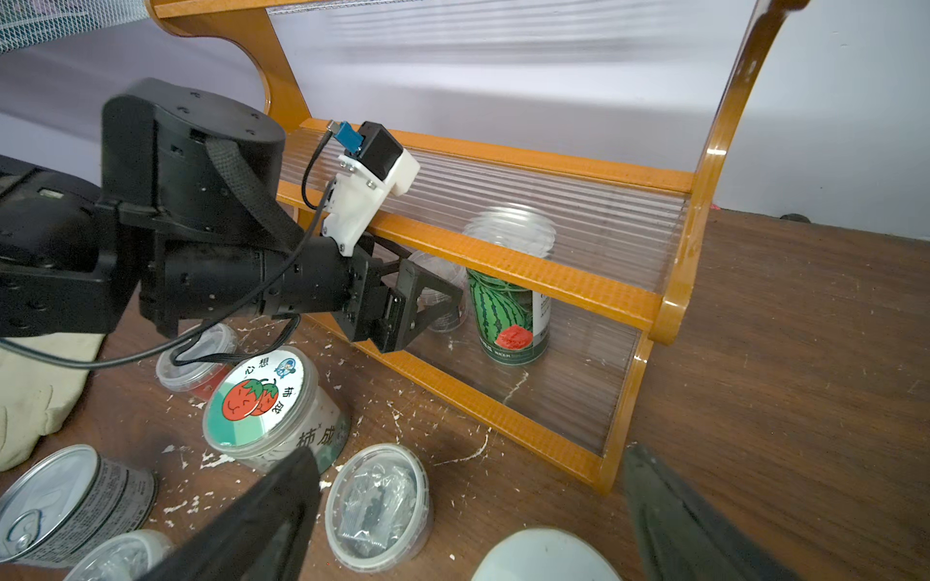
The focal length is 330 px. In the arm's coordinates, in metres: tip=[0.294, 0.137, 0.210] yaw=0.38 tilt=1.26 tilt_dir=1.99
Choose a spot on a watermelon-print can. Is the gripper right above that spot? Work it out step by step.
Watermelon-print can: at (511, 309)
Spot straight below the gripper: (495, 541)
Offset right in the picture ~ 0.021 m
Offset up in the picture ~ 0.139 m
Picture right, in the arm's axes = (cos(yaw), sin(yaw)) = (cos(0.38), sin(0.38)) = (0.929, 0.371)
Picture up, in the arm's axes = (-sin(yaw), cos(yaw)) = (-0.371, 0.929)
Move = offset right * picture right + offset up * picture up = 0.021 * (0.929, 0.371) + 0.139 * (-0.371, 0.929) = (-0.032, 0.137) m
Goal = tip + move = (0.294, 0.137) + (-0.032, 0.137) = (0.262, 0.274) m
Length of the move = sqrt((-0.032)**2 + 0.137**2) = 0.141 m
Lined up (within 0.02 m)? 0.141 >= 0.02, so no
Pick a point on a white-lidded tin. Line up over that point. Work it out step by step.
White-lidded tin: at (82, 499)
Spot straight below the gripper: (495, 541)
Offset right in the picture ~ -0.314 m
Offset up in the picture ~ 0.034 m
Picture right, in the arm's axes = (cos(yaw), sin(yaw)) = (cos(0.38), sin(0.38)) = (0.929, 0.371)
Picture up, in the arm's axes = (-sin(yaw), cos(yaw)) = (-0.371, 0.929)
Move = offset right * picture right + offset up * picture up = -0.314 * (0.929, 0.371) + 0.034 * (-0.371, 0.929) = (-0.304, -0.085) m
Goal = tip + move = (0.294, 0.137) + (-0.304, -0.085) = (-0.010, 0.052) m
Length of the move = sqrt((-0.304)**2 + (-0.085)**2) = 0.316 m
Already lined up (within 0.02 m)? 0.316 >= 0.02, so no
